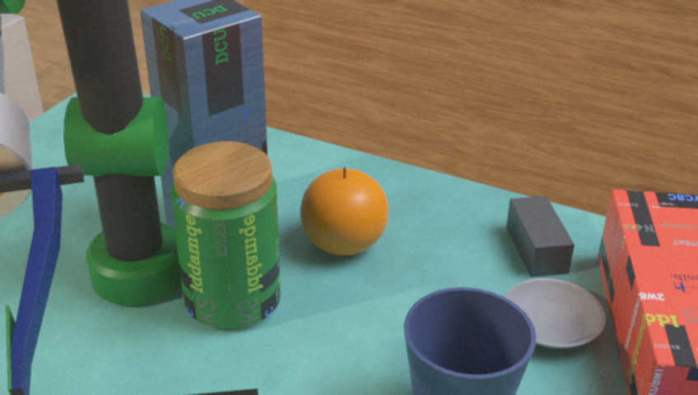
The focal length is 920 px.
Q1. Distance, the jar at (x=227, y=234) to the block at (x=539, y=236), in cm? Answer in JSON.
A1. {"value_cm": 26.6}

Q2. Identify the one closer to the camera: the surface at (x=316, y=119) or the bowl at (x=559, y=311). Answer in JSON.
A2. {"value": "bowl at (x=559, y=311)"}

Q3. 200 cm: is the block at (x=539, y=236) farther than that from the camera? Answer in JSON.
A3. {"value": false}

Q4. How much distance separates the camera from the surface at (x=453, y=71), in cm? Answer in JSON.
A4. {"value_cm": 121.8}

